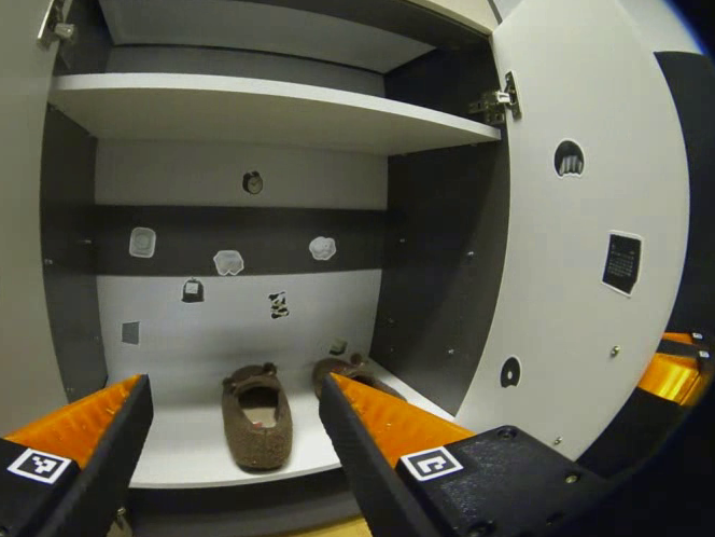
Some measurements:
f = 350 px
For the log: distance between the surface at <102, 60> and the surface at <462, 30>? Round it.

49 centimetres

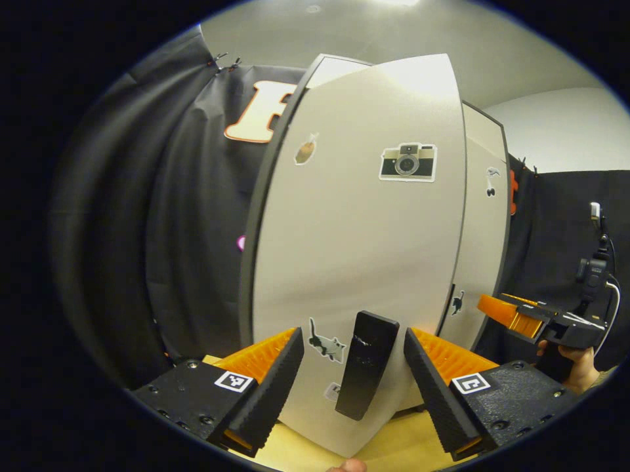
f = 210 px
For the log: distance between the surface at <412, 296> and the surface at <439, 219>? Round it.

6 centimetres

